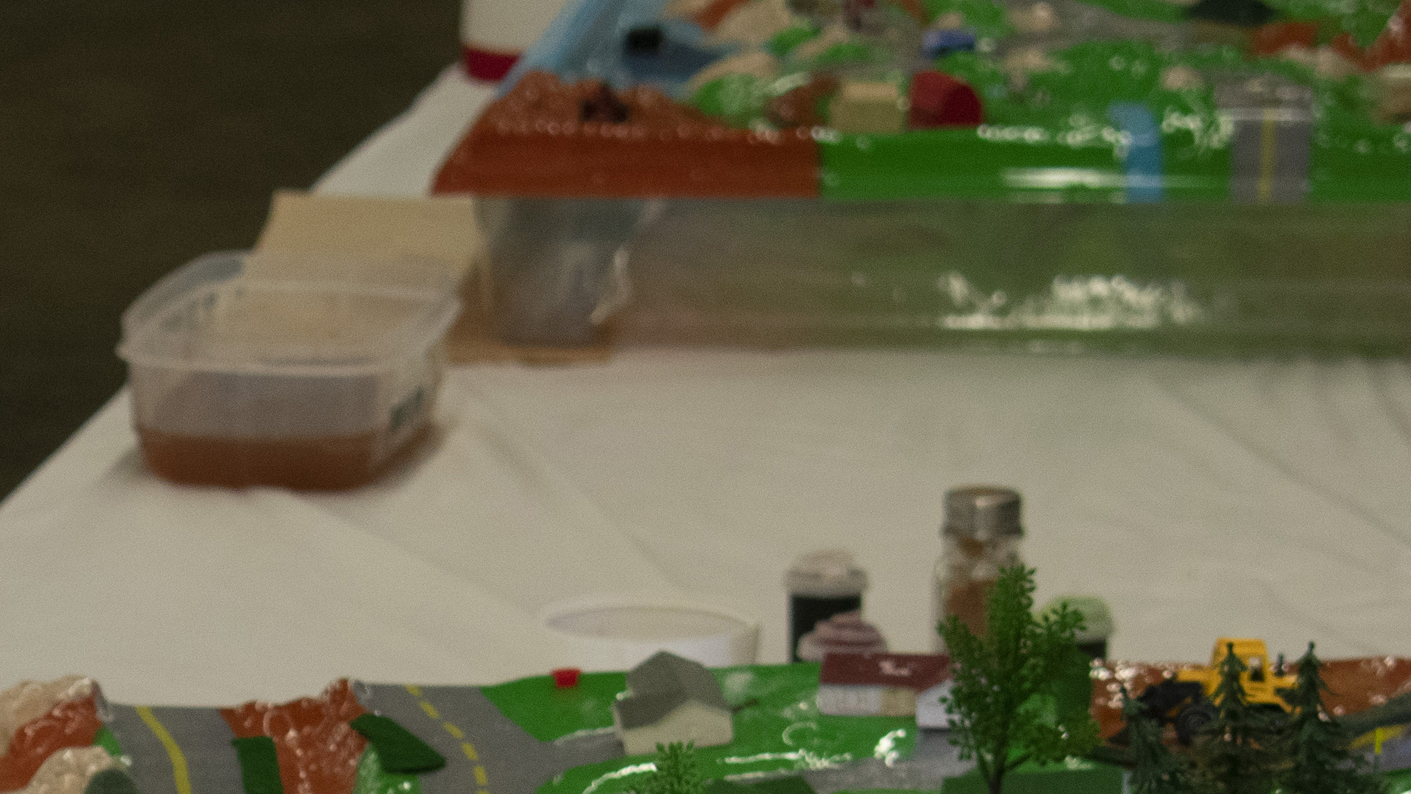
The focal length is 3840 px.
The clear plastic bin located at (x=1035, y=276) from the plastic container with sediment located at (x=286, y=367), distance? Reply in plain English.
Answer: I'd say 53 cm.
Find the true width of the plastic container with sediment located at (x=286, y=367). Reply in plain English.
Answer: I'd estimate 19 cm.
